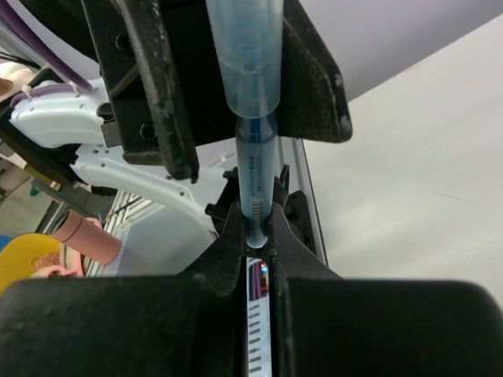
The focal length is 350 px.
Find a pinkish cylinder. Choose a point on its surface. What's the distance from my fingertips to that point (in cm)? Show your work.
Where the fingertips would meet: pixel (259, 213), depth ≈ 14.9 cm
Pinkish cylinder: pixel (76, 232), depth ≈ 71.6 cm
Ahead = object depth − fingertip depth = 71.6 − 14.9 = 56.7 cm
Right of the fingertips ≈ -38.7 cm
Down from the fingertips ≈ 12.1 cm
Straight-line distance = √(ahead² + right² + down²) = √(56.7² + (-38.7)² + 12.1²) = 69.7 cm
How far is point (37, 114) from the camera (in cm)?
33.7
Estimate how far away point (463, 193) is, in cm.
38.5
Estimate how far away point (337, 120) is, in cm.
5.7
